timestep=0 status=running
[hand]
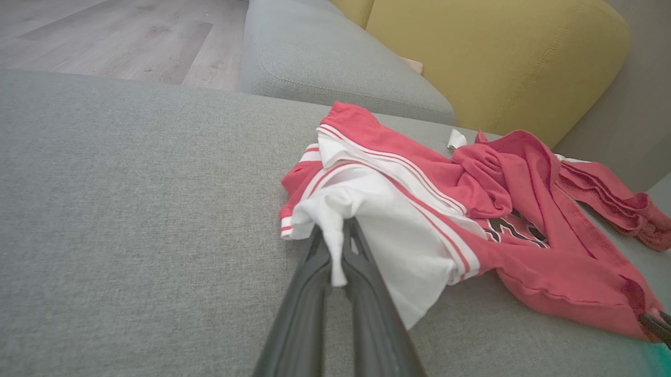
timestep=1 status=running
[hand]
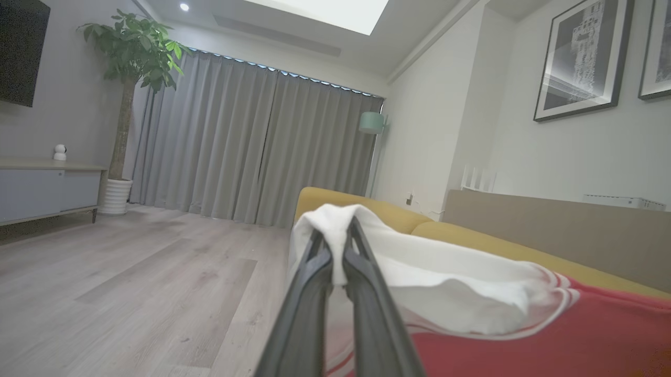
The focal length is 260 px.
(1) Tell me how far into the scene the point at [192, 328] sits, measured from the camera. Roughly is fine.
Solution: ~115 cm
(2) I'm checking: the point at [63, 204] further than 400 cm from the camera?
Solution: no
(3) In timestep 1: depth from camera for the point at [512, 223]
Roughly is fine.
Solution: ~120 cm
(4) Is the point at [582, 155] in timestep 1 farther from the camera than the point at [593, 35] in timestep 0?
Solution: yes
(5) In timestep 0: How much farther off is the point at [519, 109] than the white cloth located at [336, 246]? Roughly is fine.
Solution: ~56 cm
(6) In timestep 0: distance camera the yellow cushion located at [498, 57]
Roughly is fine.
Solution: ~65 cm
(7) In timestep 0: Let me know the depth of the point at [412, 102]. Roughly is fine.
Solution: ~64 cm
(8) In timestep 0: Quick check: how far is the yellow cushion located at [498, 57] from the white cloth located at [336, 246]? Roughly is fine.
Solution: ~81 cm
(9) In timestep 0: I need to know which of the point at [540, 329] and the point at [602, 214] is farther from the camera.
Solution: the point at [602, 214]
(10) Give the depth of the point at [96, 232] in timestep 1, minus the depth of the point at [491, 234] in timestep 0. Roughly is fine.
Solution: 176 cm
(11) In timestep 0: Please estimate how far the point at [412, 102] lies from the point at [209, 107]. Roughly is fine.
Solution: ~51 cm
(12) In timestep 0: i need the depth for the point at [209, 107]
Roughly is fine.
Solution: ~29 cm
